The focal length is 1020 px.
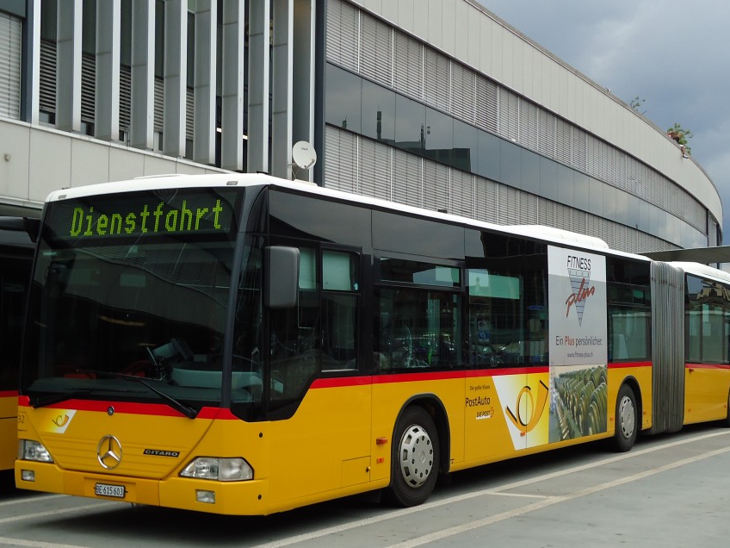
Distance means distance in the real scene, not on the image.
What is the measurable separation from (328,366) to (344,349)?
0.32 meters

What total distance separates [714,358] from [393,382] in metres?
11.7

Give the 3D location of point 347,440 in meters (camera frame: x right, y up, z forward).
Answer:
(-0.16, -1.50, 9.13)

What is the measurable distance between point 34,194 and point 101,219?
852 cm

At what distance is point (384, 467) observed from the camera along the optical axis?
31.9 feet

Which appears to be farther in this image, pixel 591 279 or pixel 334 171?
pixel 334 171

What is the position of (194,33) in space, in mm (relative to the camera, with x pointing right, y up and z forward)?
(-3432, 4856, 20641)

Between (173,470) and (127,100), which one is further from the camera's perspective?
(127,100)

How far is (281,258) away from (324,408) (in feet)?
5.16

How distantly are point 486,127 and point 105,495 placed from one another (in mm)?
23705

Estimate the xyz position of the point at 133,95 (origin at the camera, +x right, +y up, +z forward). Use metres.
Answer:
(-4.33, 3.33, 19.08)

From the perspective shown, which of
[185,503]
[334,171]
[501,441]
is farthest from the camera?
[334,171]

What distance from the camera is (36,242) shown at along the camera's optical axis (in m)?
9.31

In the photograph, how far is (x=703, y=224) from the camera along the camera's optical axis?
58271mm

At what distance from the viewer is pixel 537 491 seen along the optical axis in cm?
1163

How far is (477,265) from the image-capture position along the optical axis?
11.5 metres

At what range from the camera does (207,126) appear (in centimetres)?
2040

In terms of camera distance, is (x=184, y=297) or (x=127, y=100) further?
(x=127, y=100)

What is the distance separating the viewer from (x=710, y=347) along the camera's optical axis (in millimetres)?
19362

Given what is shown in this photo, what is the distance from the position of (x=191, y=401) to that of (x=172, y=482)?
658 millimetres

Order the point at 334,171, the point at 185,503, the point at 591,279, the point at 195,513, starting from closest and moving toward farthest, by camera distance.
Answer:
1. the point at 185,503
2. the point at 195,513
3. the point at 591,279
4. the point at 334,171

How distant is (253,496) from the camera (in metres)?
7.99

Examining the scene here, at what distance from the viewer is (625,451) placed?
15809 mm
